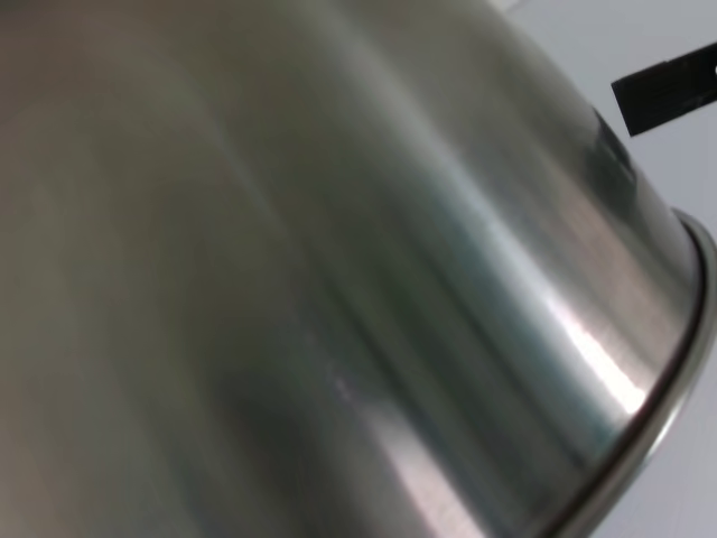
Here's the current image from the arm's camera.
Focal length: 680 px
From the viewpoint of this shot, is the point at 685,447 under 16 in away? no
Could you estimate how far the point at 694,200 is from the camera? 25.6 in
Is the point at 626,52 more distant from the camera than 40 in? no
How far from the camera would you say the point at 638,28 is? 26.4 in
